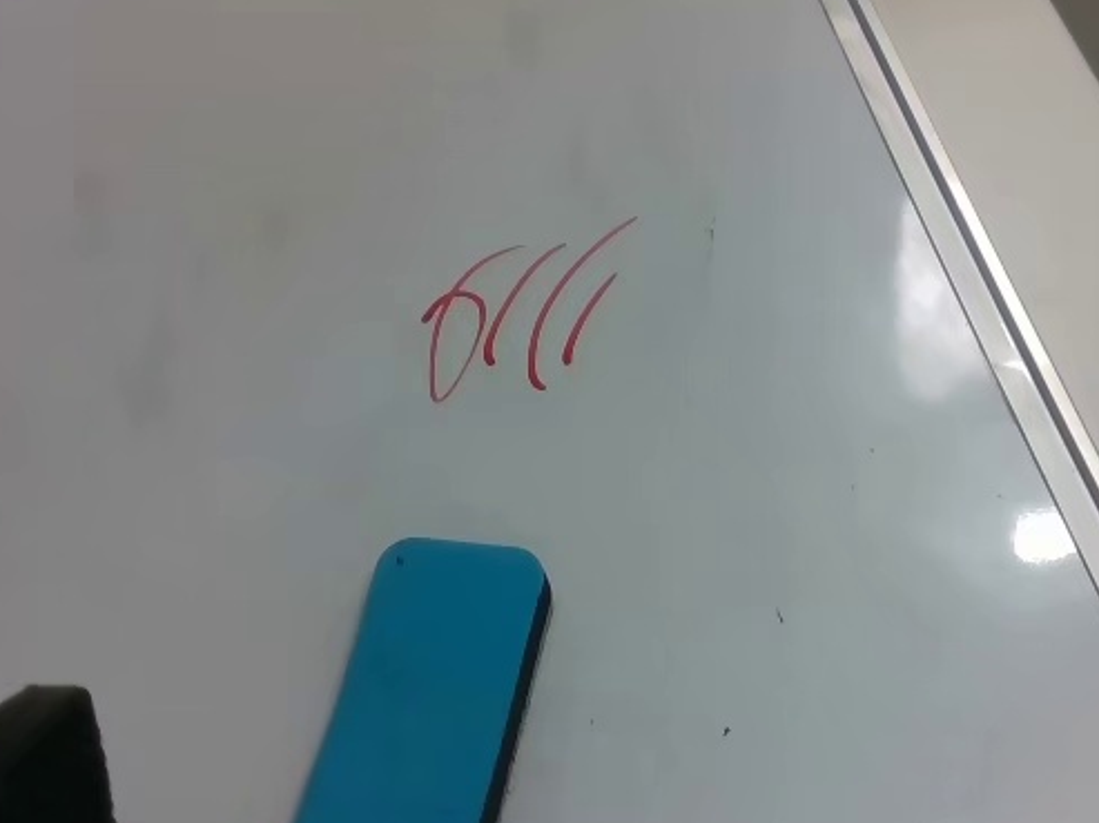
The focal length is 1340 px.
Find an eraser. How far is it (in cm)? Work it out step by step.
Position in the image: (415, 743)
Edges: (329, 723), (509, 767)
Span in pixels = sqrt((509 - 329)^2 + (767 - 723)^2) = 185 px
Real span: about 5.5 cm
Depth = focal length * real span / span in pixels = 1340 * 5.5 / 185 = 39.8 cm
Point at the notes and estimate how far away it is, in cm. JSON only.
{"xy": [520, 326], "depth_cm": 47.8}
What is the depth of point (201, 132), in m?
0.573
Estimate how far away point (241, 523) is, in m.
0.442
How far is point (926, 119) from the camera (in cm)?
51.3
